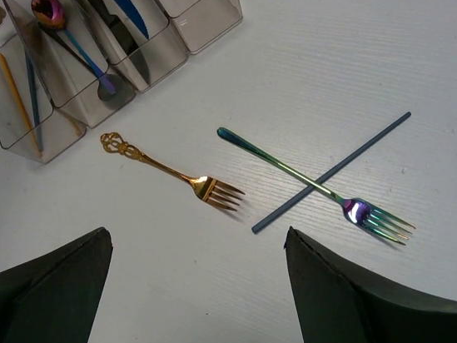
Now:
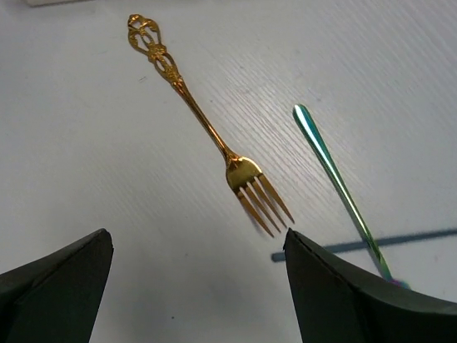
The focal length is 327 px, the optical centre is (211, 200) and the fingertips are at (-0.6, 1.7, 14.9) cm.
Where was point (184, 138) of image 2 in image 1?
[160, 186]
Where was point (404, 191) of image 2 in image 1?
[317, 140]
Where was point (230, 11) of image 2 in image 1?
[155, 103]
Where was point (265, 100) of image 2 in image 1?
[198, 137]
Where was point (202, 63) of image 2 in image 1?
[152, 138]
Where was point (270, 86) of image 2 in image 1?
[197, 128]
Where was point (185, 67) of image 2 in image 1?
[142, 146]
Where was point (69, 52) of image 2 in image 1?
[74, 175]
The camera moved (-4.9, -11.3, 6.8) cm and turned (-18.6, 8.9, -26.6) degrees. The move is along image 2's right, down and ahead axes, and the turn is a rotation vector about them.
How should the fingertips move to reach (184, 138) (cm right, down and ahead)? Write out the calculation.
In image 1: (160, 186)
Lens distortion: small
Without the rotation = (160, 186) rotated by (18.6, -8.9, 26.6) degrees = (141, 38)
Shift in y = 38 - 138 = -100 px
Pixels from centre = 38 - 200 = -162 px
Depth = (focal length × move down - pixels from centre × move ahead) / shift = (327 × (-11.3) - (-162) × 6.8) / (-100) = (-3695.1 - (-1101.6)) / (-100) = -2593.5 / (-100) = 25.9 cm
Right of the camera = (x - centre x) × depth / focal length = (184 - 211) × 25.9 / 327 = -2.1 cm
Down from the camera = (y - centre y) × depth / focal length = (138 - 200) × 25.9 / 327 = -4.9 cm
From the fingertips = (right, down, depth) - fingertips = (-2.1, -4.9, 25.9) - (-0.6, 1.7, 14.9) = (-1.5, -6.6, 11.0) cm
Would closing now pinch that exact spot? no
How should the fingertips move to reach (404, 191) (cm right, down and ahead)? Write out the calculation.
In image 1: (317, 140)
Lens distortion: small
Without the rotation = (317, 140) rotated by (18.6, -8.9, 26.6) degrees = (313, 76)
Shift in y = 76 - 191 = -115 px
Pixels from centre = 76 - 200 = -124 px
Depth = (focal length × move down - pixels from centre × move ahead) / shift = (327 × (-11.3) - (-124) × 6.8) / (-115) = (-3695.1 - (-843.2)) / (-115) = -2851.9 / (-115) = 24.8 cm
Right of the camera ≈ 14.8 cm
Down from the camera ≈ -0.7 cm
From the fingertips = (right, down, depth) - fingertips = (14.8, -0.7, 24.8) - (-0.6, 1.7, 14.9) = (15.4, -2.4, 9.9) cm
Would closing now pinch that exact spot? no
